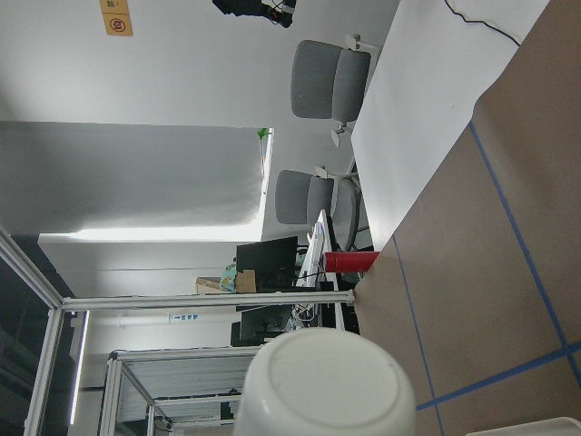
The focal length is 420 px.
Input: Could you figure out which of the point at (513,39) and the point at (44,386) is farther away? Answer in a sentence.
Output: The point at (44,386) is more distant.
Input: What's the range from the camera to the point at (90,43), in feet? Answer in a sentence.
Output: It's roughly 8.6 feet from the lens.
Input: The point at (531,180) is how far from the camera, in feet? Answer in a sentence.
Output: It's about 1.9 feet away.
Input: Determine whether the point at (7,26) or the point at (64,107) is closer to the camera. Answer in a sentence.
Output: The point at (7,26) sits closer.
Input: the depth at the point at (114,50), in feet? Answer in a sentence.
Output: I'd say 8.8 feet.
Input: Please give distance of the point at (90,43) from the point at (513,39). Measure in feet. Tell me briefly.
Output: Approximately 8.5 feet.
